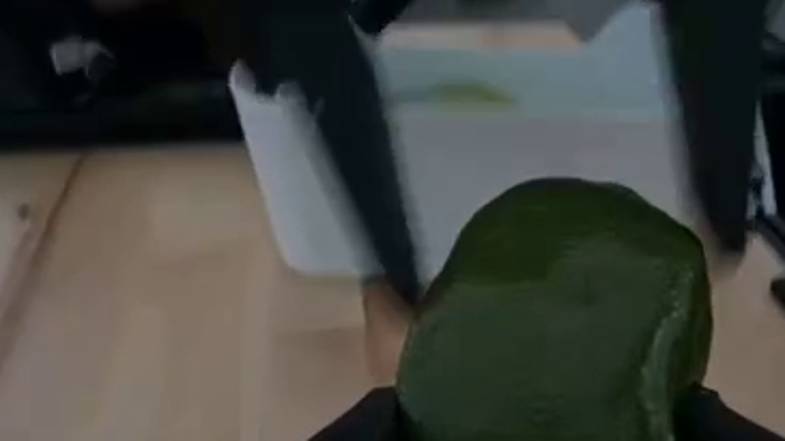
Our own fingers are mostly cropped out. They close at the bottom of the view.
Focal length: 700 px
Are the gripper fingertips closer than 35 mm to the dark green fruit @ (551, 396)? Yes.
